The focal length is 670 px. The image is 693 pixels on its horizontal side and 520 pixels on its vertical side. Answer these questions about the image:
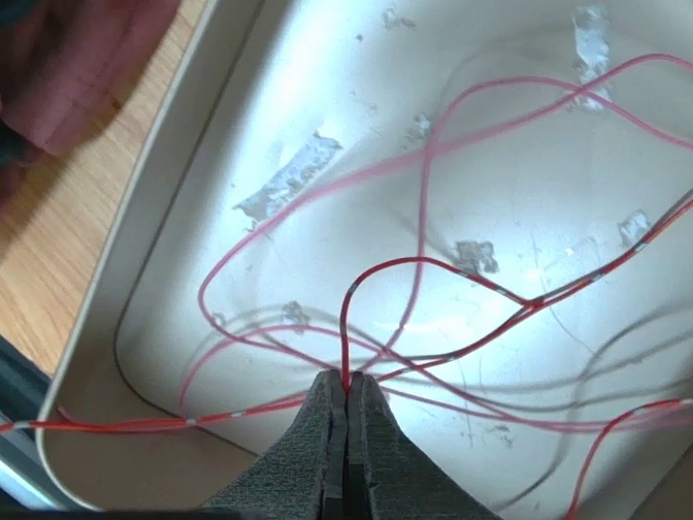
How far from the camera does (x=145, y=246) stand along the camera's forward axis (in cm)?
19.0

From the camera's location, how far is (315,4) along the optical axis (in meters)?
0.185

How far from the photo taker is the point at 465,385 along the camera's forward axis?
0.215 meters

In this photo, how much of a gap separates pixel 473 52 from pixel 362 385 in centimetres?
10.3

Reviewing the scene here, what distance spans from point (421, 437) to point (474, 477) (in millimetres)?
24

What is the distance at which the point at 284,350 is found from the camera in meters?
0.214

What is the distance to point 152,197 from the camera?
0.166m

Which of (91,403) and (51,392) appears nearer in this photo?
(51,392)

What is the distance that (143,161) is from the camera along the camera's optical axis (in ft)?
0.453

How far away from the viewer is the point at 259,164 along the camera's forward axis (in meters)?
0.198

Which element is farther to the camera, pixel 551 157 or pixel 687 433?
pixel 687 433

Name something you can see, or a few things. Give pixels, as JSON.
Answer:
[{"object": "red cable", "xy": [343, 335]}, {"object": "grey tray", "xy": [144, 238]}]

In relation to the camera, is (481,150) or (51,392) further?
(481,150)

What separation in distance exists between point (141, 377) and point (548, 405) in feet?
0.438

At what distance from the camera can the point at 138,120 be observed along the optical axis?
0.198 meters

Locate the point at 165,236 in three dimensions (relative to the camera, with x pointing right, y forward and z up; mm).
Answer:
(-55, 204, 7)

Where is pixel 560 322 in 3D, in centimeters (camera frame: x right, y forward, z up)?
(6.7, 20.7, -2.0)
